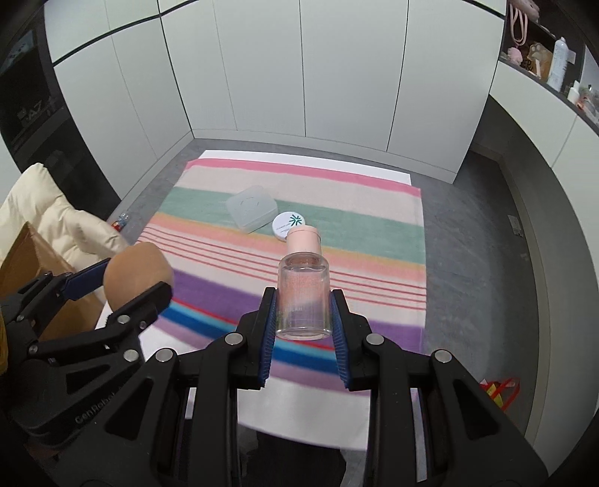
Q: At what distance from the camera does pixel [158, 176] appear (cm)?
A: ~128.3 centimeters
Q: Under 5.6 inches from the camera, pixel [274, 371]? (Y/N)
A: N
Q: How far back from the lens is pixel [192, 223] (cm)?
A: ~42.4 centimeters
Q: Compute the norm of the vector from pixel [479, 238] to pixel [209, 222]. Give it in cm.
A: ~117.5 centimeters
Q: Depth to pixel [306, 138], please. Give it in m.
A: ~1.259 meters
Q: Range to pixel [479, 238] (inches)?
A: ~35.4 inches
